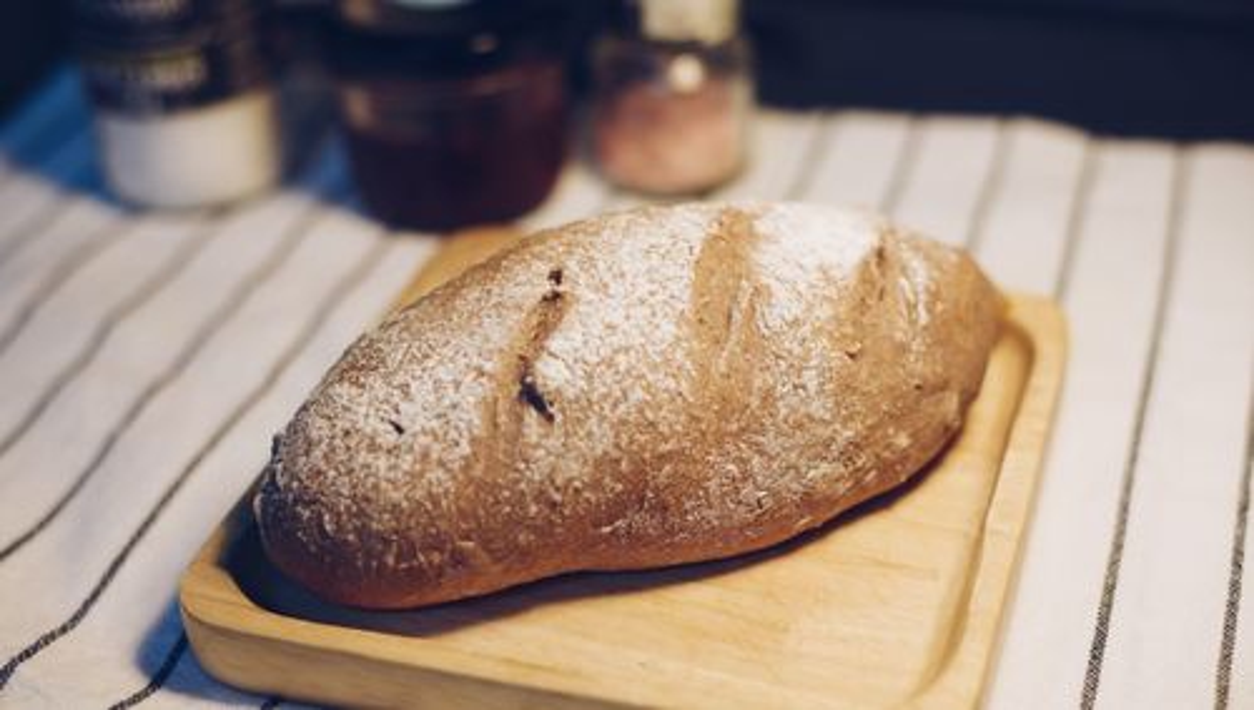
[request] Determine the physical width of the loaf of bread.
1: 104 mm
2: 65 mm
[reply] 1
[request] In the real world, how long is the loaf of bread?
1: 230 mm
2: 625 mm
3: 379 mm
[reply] 1
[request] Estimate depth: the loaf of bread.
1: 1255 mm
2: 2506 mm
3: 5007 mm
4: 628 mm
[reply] 4
